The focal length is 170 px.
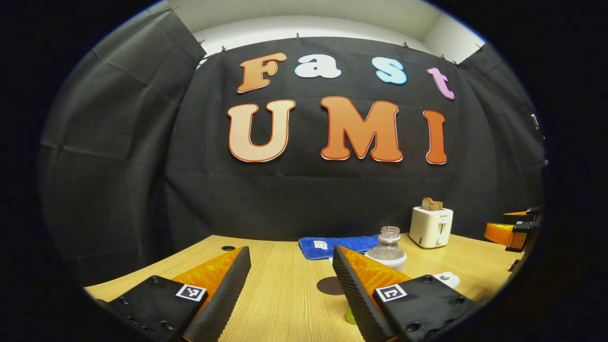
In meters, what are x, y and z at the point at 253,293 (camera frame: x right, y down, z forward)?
(-0.107, 0.315, 0.280)

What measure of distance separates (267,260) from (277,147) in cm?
48.8

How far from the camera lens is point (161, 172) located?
60.2 cm

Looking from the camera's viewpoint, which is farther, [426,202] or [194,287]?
[426,202]

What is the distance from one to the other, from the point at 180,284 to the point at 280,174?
2.078 ft

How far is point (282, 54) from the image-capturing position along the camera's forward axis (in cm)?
77.4

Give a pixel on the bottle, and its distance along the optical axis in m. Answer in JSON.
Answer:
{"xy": [387, 248], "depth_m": 0.201}

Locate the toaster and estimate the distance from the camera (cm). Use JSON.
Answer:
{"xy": [431, 227], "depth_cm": 47.3}

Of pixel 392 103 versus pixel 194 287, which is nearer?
pixel 194 287

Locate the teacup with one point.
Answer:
(446, 278)

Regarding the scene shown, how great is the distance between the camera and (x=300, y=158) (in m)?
0.69

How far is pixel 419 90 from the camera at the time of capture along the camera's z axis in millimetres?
739

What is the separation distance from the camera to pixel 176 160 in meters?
0.65

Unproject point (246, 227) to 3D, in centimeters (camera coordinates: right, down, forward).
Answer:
(-24.7, 27.6, 67.3)

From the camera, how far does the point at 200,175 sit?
0.66m

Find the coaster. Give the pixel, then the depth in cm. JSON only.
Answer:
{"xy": [329, 286], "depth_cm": 33.0}

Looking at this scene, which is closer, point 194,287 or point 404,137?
point 194,287

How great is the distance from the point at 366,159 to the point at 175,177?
0.88 metres

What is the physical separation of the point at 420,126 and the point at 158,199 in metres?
1.35

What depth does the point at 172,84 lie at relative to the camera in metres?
0.61

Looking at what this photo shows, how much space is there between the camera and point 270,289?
12.04 inches
